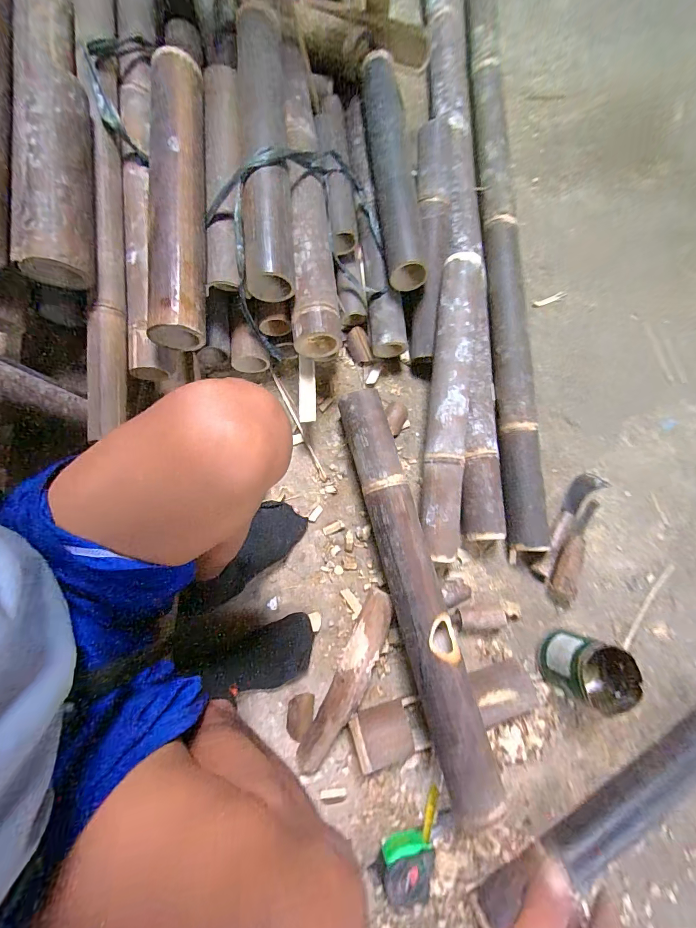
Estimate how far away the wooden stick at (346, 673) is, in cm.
61.9
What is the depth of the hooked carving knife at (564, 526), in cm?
69.9
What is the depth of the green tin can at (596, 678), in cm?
61.0
